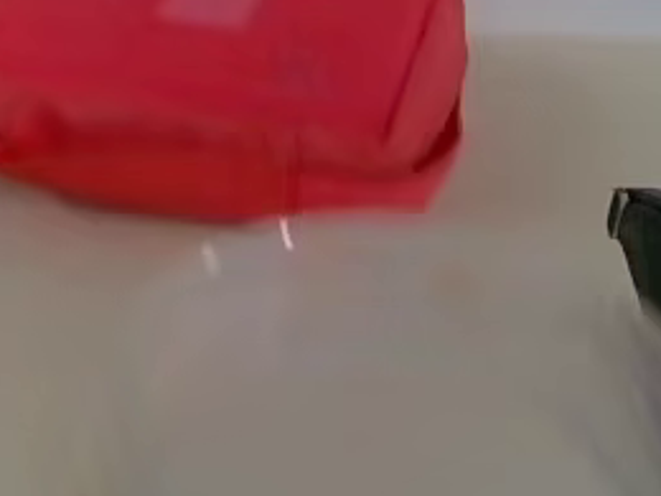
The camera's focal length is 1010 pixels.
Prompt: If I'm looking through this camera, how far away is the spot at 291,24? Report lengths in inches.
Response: That's 21.4 inches.

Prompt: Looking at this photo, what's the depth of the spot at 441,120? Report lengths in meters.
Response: Looks like 0.530 meters.

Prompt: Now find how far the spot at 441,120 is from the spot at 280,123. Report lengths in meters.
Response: I get 0.100 meters.

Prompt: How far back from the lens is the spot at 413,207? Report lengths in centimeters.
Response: It's roughly 50.5 centimeters from the lens.

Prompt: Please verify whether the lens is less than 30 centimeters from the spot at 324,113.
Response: Nope.

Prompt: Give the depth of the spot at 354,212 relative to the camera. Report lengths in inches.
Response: Approximately 19.4 inches.

